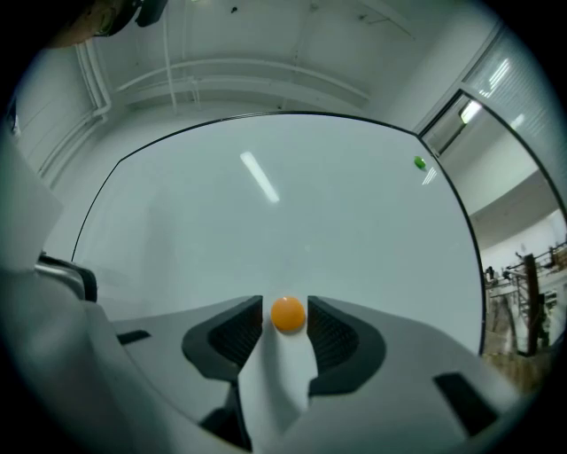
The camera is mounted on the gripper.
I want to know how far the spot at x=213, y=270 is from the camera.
12.8 cm
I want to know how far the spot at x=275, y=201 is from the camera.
15.9 cm
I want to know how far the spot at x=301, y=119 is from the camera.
25.4 cm
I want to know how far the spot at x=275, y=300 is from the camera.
11.5 cm
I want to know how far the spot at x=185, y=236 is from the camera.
14.6 cm
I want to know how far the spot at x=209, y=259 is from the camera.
13.3 cm
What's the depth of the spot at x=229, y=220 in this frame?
15.2 cm
